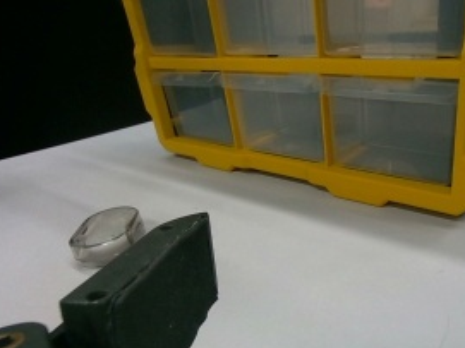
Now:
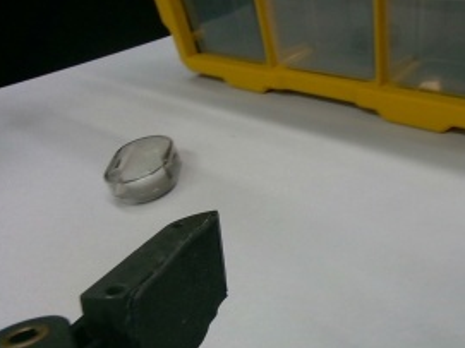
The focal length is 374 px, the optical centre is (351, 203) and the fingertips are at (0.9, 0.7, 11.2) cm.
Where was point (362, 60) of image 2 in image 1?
[316, 145]
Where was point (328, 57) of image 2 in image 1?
[289, 142]
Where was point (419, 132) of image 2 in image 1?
[362, 206]
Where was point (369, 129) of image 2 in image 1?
[319, 203]
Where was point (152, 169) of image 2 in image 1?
[115, 235]
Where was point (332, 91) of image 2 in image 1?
[288, 170]
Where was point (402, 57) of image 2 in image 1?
[350, 142]
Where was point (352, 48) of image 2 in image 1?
[312, 135]
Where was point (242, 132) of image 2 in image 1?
[205, 205]
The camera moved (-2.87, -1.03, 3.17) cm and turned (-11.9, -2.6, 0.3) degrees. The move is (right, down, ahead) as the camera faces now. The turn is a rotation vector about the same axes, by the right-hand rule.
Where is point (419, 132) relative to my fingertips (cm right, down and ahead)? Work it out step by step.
Same point in image 1: (362, 206)
Lens distortion: small
Without the rotation = (362, 206) rotated by (11.9, 2.6, -0.3) degrees = (379, 127)
Shift in x = 379 - 419 = -40 px
Pixels from centre = 379 - 351 = 28 px
Depth = (focal length · move right - pixels from centre · move ahead) / shift = (374 · (-2.87) - 28 · 3.17) / (-40) = (-1073.38 - 88.76) / (-40) = -1162.14 / (-40) = 29.1 cm
Right of the camera = (x - centre x) · depth / focal length = (419 - 351) · 29.1 / 374 = 5.3 cm
Down from the camera = (y - centre y) · depth / focal length = (132 - 203) · 29.1 / 374 = -5.5 cm
From the fingertips = (right, down, depth) - fingertips = (5.3, -5.5, 29.1) - (0.9, 0.7, 11.2) = (4.4, -6.2, 17.9) cm
Is that point where the fingertips would close? no
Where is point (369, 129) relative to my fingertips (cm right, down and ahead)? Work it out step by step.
Same point in image 1: (319, 203)
Lens distortion: small
Without the rotation = (319, 203) rotated by (11.9, 2.6, -0.3) degrees = (335, 124)
Shift in x = 335 - 369 = -34 px
Pixels from centre = 335 - 351 = -16 px
Depth = (focal length · move right - pixels from centre · move ahead) / shift = (374 · (-2.87) - (-16) · 3.17) / (-34) = (-1073.38 - (-50.72)) / (-34) = -1022.66 / (-34) = 30.1 cm
Right of the camera = (x - centre x) · depth / focal length = (369 - 351) · 30.1 / 374 = 1.4 cm
Down from the camera = (y - centre y) · depth / focal length = (129 - 203) · 30.1 / 374 = -6.0 cm
From the fingertips = (right, down, depth) - fingertips = (1.4, -6.0, 30.1) - (0.9, 0.7, 11.2) = (0.5, -6.7, 18.9) cm
Is that point where the fingertips would close? no
